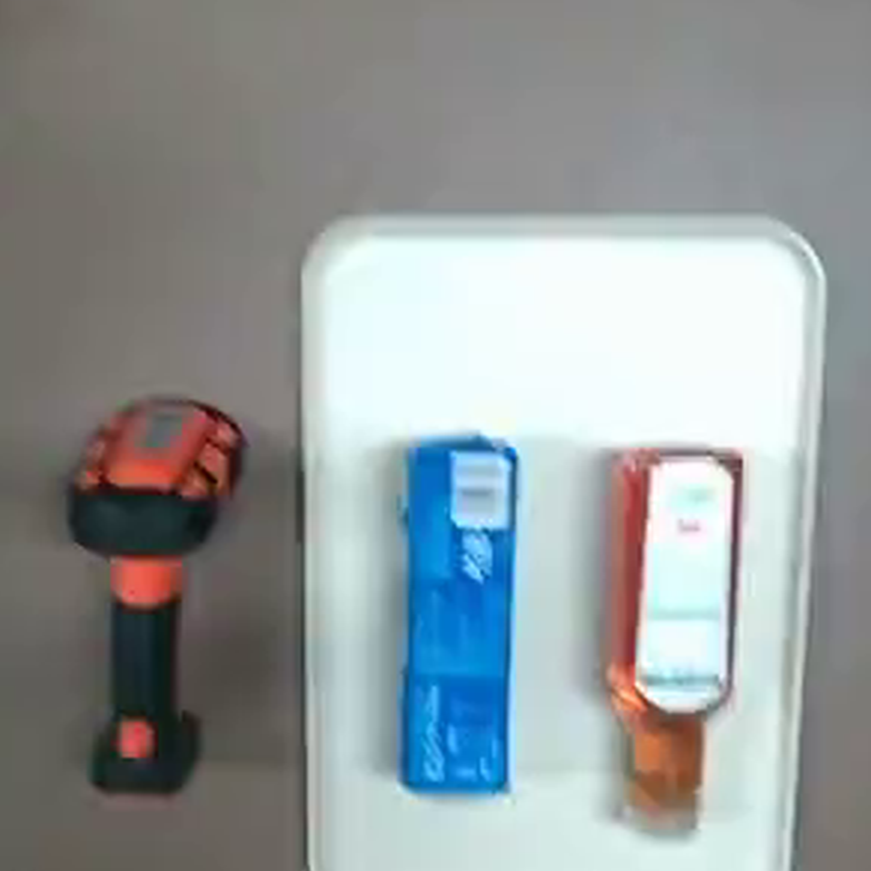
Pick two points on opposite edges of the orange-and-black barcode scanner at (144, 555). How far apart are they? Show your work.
Actual size ≈ 19.7 cm
Opposite edges: (109, 788), (168, 399)
Size in the image = √((168 - 109)² + (788 - 399)²) = 393 px
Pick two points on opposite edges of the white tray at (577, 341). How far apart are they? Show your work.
Actual size ≈ 26.9 cm
Opposite edges: (305, 569), (806, 569)
Size in the image = 806 - 305 = 501 px
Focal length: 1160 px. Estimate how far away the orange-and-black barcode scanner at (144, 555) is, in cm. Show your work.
Depth = focal length × actual size / size in the image = 1160 × 19.7 / 393 = 58.1 cm
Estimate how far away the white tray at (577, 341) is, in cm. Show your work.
Depth = focal length × actual size / size in the image = 1160 × 26.9 / 501 = 62.3 cm
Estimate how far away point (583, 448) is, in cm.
61.0
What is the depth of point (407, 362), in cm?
60.3
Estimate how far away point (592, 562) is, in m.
0.620
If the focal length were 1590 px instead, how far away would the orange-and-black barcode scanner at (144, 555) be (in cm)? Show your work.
Depth = focal length × actual size / size in the image = 1590 × 19.7 / 393 = 79.7 cm
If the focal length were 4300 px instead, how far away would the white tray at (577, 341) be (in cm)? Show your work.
Depth = focal length × actual size / size in the image = 4300 × 26.9 / 501 = 230.9 cm
